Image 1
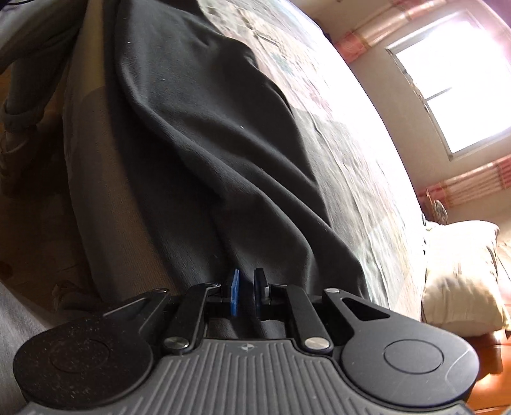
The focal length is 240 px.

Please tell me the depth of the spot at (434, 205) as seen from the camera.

145.2 cm.

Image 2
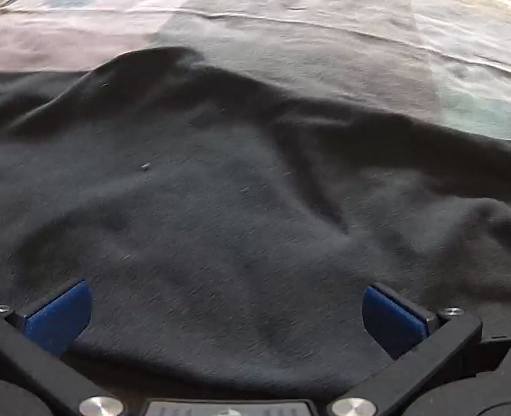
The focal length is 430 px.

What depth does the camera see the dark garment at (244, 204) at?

21.8 cm.

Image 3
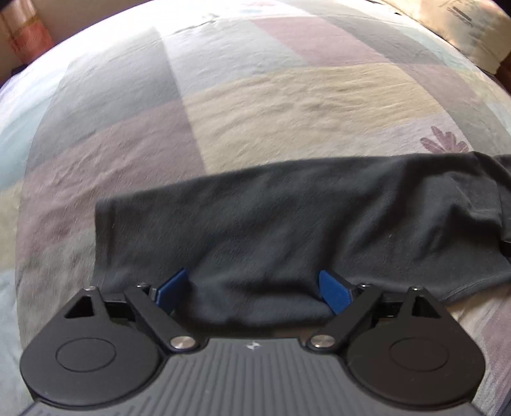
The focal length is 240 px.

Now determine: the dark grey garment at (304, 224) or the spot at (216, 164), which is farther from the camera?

The spot at (216, 164).

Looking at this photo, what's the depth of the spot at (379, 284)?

14.1 cm.

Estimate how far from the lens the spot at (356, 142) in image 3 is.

20.6 cm.

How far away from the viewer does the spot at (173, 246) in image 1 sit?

13.8 cm.

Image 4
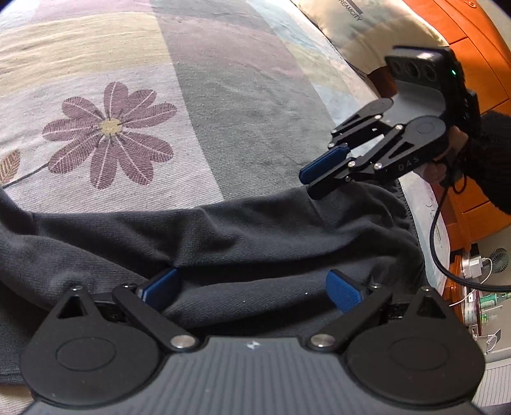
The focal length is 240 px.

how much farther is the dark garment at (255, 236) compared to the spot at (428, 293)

11.0 cm.

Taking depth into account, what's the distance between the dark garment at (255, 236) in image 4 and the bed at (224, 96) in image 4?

14.7 cm.

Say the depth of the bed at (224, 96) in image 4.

22.1 cm.

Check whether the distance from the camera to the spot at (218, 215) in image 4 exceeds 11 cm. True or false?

True.

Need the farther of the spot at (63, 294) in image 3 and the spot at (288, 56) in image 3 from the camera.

The spot at (288, 56) in image 3.

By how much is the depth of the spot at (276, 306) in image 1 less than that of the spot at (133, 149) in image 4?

6.4 cm.

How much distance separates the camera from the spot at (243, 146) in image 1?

19.8 cm.

